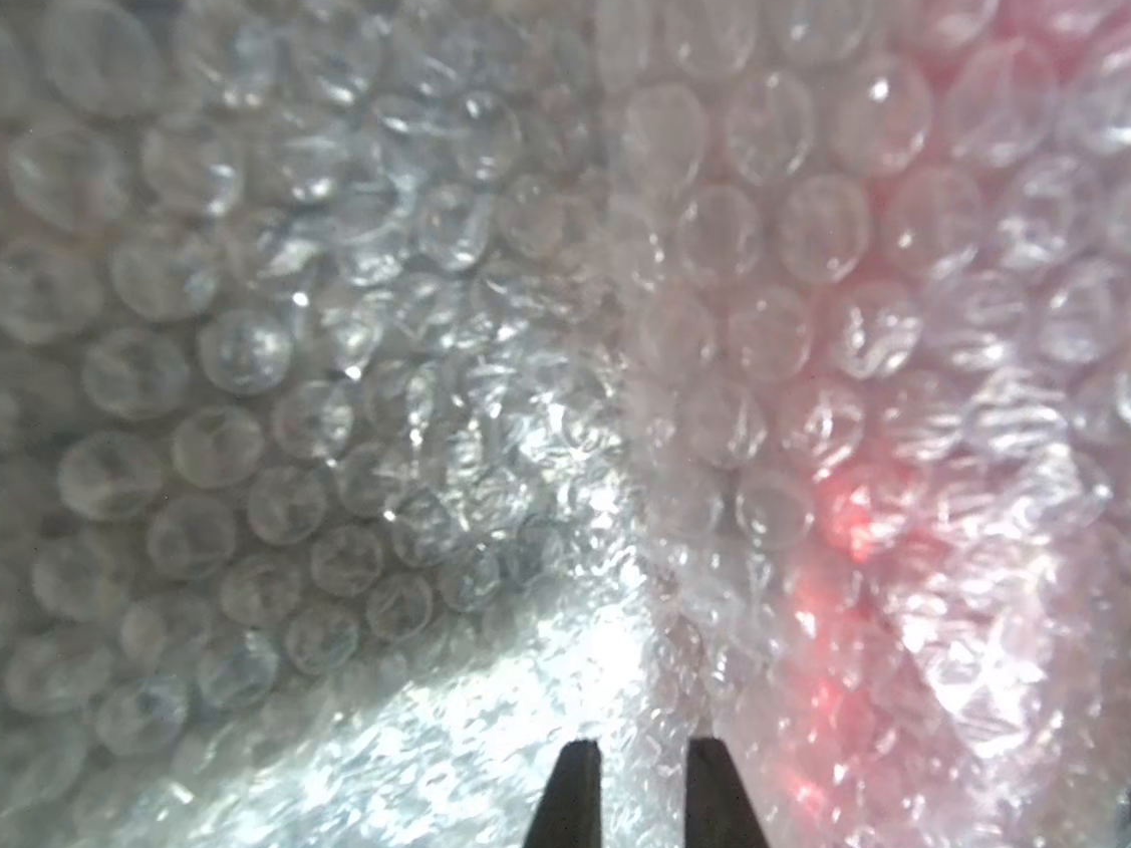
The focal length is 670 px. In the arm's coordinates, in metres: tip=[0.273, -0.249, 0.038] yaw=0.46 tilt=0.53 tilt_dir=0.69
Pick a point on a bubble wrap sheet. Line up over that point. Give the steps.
Bubble wrap sheet: pixel (473, 280)
Where the gripper would land: (567, 658)
Error right in the picture ≈ -0.011 m
Error up in the picture ≈ 0.063 m
Picture right, in the arm's axes = (cos(yaw), sin(yaw)) = (cos(0.46), sin(0.46)) = (0.896, 0.444)
Picture up, in the arm's axes = (-sin(yaw), cos(yaw)) = (-0.444, 0.896)
Move = error right · picture right + error up · picture up = -0.011 · (0.896, 0.444) + 0.063 · (-0.444, 0.896) = (-0.038, 0.052) m
Target = tip + move = (0.273, -0.249) + (-0.038, 0.052) = (0.235, -0.197) m
Length of the move = √((-0.038)² + 0.052²) = 0.064 m
Already lined up (within 0.02 m)? 0.064 ≥ 0.02, so no
